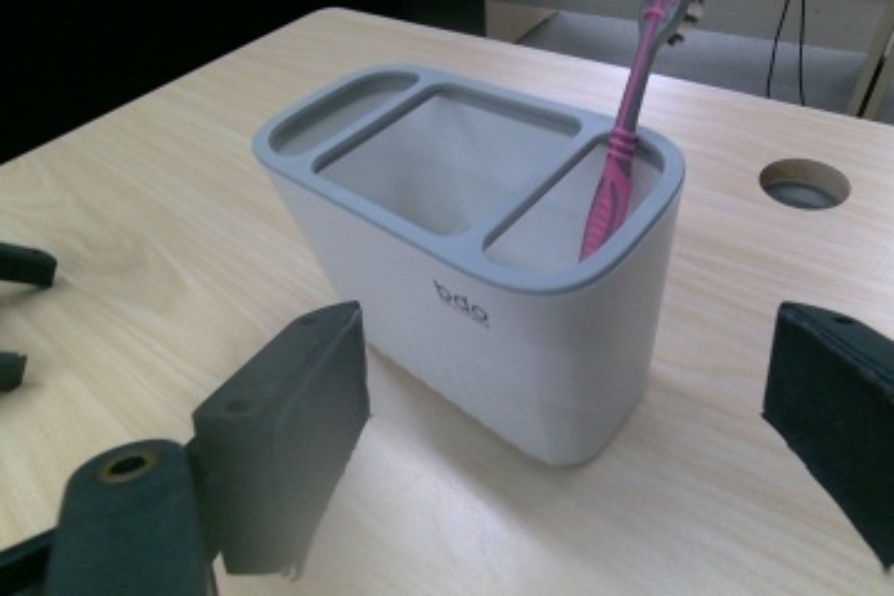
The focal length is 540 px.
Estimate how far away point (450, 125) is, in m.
0.23
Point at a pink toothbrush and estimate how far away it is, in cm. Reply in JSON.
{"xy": [619, 137], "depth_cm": 16.6}
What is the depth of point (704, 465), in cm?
21.4
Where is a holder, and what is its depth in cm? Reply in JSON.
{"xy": [490, 309], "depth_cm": 14.7}
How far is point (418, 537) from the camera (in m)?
0.21
